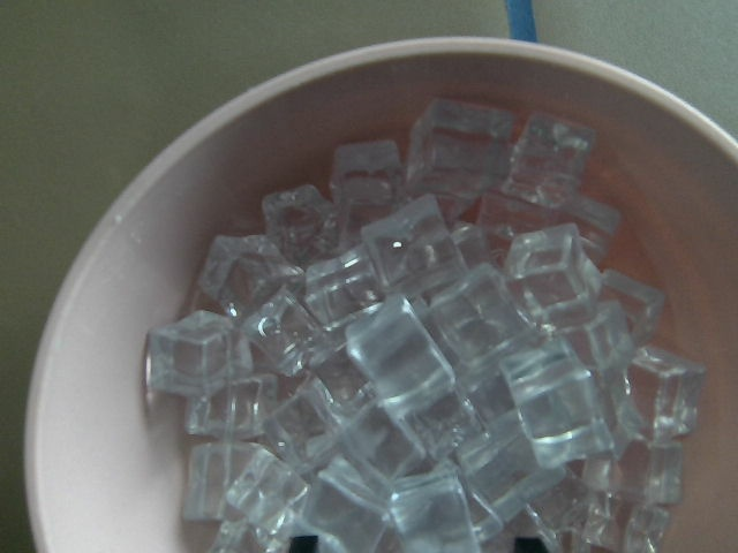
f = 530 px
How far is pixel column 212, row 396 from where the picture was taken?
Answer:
17.2 cm
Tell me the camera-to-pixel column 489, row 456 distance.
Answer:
16.7 cm
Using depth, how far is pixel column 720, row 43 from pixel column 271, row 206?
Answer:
19.1 cm
